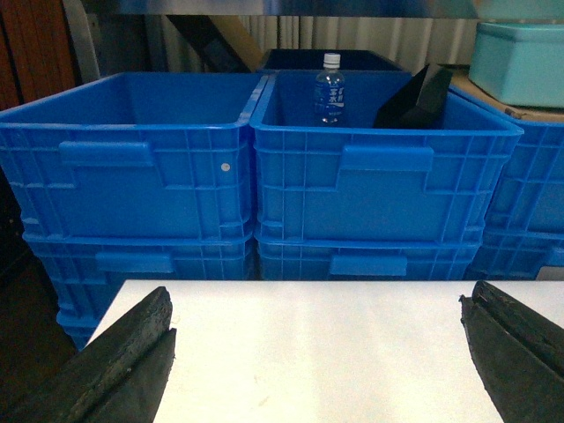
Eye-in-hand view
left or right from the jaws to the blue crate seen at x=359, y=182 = right
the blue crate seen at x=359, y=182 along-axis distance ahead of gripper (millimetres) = 320
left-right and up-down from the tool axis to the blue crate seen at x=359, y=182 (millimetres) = right 78, then down 112
